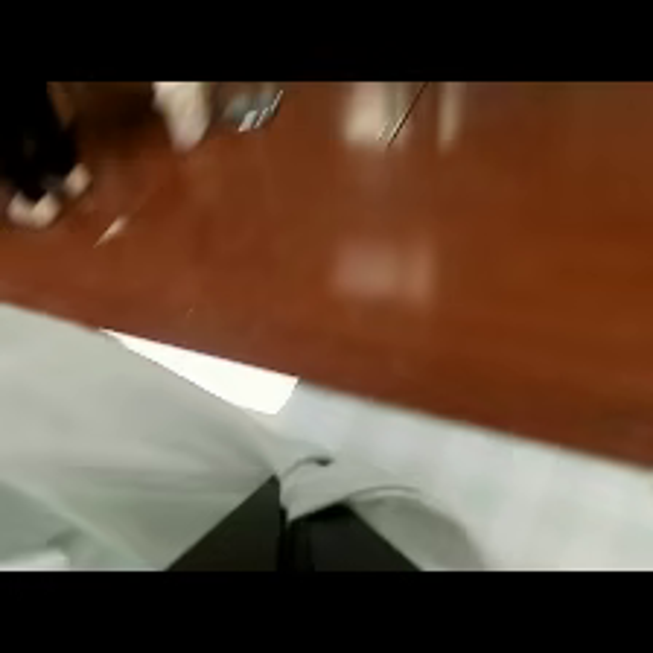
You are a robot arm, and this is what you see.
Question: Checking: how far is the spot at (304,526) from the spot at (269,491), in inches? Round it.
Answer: My estimate is 1 in.

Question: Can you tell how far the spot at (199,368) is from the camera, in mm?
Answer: 897 mm.

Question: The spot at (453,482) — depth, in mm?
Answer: The camera is 726 mm from the spot at (453,482).

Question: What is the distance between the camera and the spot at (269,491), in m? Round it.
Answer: Roughly 0.18 m.

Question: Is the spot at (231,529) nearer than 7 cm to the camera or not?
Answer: No.

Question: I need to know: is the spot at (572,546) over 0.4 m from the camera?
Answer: Yes.

